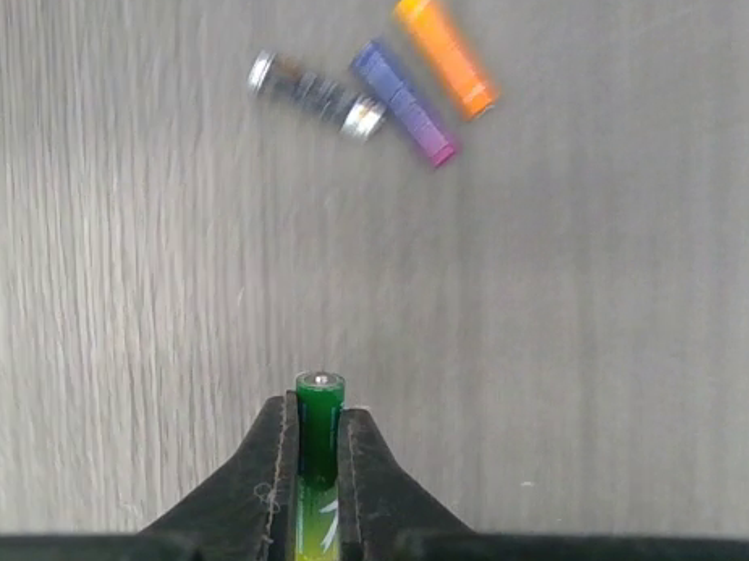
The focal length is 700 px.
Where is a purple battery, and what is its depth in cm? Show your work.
Pixel: (379, 70)
Edge pixels: (363, 49), (452, 156)
Span in the image = sqrt((452 - 363)**2 + (156 - 49)**2) = 139 px
Actual span ~ 4.3 cm
Distance = focal length * actual span / span in the image = 700 * 4.3 / 139 = 21.7 cm
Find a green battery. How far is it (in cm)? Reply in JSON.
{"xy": [317, 385], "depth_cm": 13.8}
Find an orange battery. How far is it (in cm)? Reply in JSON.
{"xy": [423, 15], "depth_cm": 21.6}
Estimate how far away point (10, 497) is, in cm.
22.5
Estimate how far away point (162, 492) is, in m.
0.228
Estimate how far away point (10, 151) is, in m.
0.218
